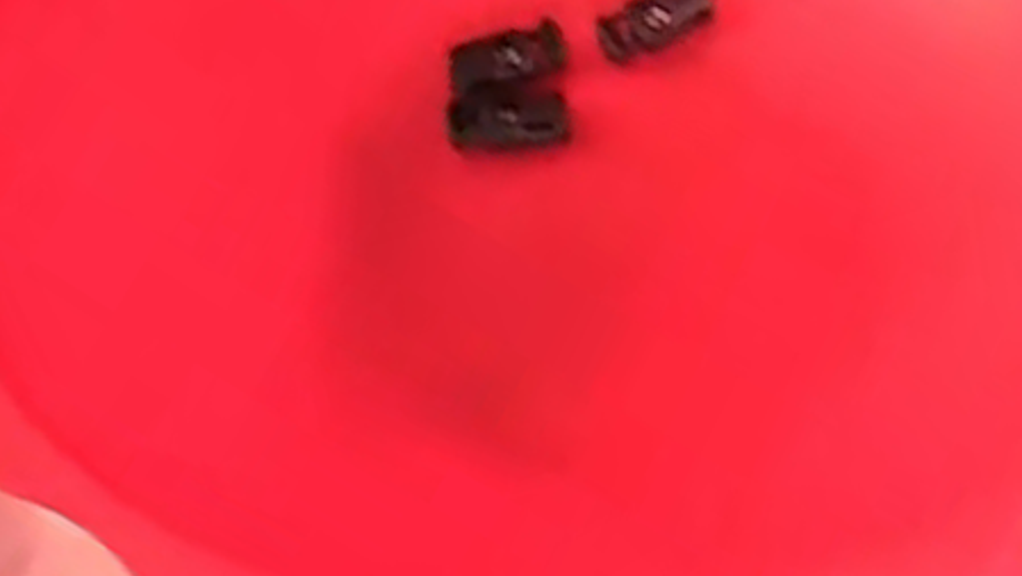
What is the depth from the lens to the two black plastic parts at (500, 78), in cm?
38.0
